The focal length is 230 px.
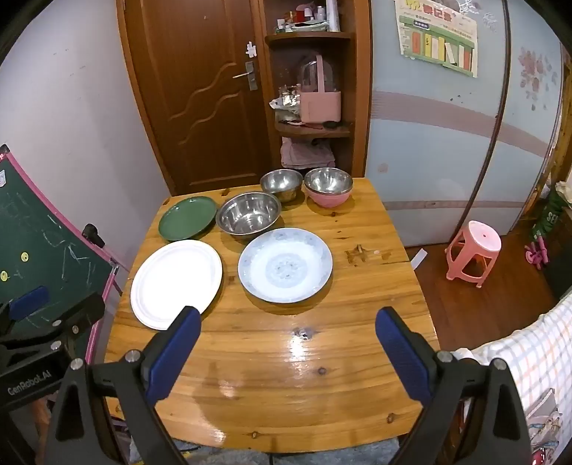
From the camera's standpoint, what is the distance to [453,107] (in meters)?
0.656

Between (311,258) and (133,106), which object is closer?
(311,258)

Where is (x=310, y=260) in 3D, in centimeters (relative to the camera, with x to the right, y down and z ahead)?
(4.9, 5.6, 44.9)

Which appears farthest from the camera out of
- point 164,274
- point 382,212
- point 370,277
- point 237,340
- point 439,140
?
point 439,140

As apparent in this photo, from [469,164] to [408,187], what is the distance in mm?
392

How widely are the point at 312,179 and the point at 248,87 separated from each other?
3.320 ft

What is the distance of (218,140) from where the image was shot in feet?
4.665

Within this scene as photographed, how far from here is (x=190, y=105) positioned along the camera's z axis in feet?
3.996

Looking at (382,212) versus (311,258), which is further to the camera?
(382,212)

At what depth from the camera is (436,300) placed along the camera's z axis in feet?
3.308

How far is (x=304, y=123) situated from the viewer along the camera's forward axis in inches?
36.19

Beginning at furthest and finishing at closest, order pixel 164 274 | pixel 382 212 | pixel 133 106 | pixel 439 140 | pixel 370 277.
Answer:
pixel 133 106 > pixel 439 140 > pixel 382 212 > pixel 164 274 > pixel 370 277

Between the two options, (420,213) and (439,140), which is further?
(420,213)

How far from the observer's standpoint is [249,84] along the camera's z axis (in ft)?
3.796

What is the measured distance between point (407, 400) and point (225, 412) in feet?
0.944

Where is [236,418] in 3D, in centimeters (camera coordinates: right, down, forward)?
(-7.7, 28.2, 25.4)

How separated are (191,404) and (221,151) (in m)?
1.515

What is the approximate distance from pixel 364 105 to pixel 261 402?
0.888 m

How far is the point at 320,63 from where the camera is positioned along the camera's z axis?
0.715 meters

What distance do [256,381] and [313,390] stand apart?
0.090 metres

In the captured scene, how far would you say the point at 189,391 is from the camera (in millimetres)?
285

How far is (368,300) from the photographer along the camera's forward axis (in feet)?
1.252

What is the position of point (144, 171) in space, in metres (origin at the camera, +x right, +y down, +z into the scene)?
(-0.973, -0.429, 1.302)
